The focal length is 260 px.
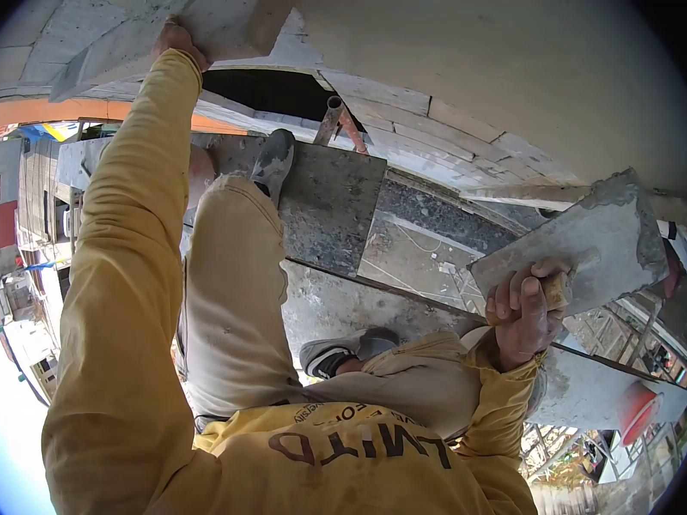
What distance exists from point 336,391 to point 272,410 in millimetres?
140

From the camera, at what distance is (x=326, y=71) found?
0.56 meters

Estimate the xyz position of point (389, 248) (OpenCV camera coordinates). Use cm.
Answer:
(94.9, -18.7, 545.5)

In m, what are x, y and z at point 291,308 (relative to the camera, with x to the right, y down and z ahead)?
(-0.147, 0.144, 0.726)

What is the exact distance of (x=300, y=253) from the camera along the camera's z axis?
68.7 centimetres

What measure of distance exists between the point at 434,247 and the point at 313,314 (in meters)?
4.83

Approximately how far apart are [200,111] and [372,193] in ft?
6.34

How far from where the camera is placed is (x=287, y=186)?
661 mm

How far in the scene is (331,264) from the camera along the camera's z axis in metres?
0.68

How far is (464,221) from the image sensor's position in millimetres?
2176

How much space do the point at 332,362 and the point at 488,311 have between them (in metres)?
0.40

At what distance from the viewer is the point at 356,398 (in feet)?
1.23

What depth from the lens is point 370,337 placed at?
2.200ft

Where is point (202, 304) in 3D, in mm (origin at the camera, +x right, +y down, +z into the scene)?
(-135, 45, 226)

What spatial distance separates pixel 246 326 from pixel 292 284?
464mm

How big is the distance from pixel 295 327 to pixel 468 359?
541 millimetres

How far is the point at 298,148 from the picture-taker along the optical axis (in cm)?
62.7

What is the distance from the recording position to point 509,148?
0.61m
